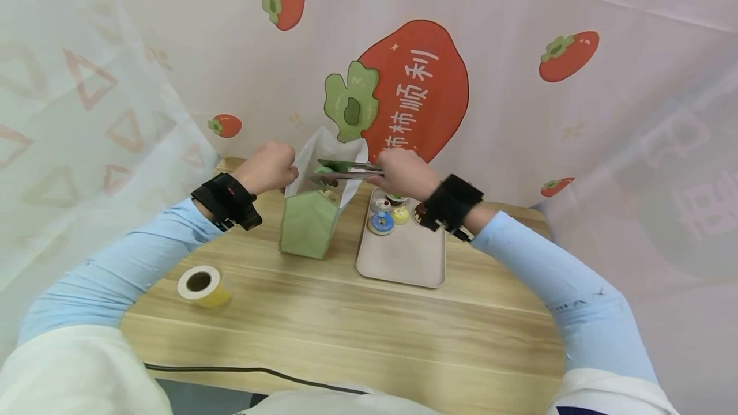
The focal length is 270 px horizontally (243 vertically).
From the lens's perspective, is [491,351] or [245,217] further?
[491,351]

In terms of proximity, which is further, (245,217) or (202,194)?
(245,217)

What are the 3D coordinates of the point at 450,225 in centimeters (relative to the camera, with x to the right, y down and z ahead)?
(10.0, 2.6, 36.2)

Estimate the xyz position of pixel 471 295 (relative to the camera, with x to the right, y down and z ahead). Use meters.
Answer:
(0.223, 0.231, 0.636)

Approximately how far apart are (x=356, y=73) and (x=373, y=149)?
0.21 metres

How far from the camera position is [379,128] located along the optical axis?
2.140 feet

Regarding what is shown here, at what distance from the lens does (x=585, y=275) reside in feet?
0.96

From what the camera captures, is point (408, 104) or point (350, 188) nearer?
point (350, 188)

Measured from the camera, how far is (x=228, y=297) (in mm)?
580

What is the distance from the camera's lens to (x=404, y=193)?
0.38m

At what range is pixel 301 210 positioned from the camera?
20.32 inches

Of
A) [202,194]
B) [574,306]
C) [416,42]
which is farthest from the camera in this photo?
[416,42]

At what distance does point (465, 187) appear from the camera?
1.112 ft

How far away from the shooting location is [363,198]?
790 millimetres

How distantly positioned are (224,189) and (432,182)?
0.27m

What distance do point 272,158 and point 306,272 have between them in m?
0.35

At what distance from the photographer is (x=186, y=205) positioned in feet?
1.08

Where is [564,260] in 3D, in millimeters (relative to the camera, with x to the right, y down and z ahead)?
(208, 65, 299)

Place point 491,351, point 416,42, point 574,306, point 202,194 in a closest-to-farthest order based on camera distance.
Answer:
point 574,306, point 202,194, point 416,42, point 491,351

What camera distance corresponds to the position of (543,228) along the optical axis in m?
0.82

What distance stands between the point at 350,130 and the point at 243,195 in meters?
0.36

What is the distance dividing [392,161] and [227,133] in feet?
1.59

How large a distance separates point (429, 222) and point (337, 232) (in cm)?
37.3
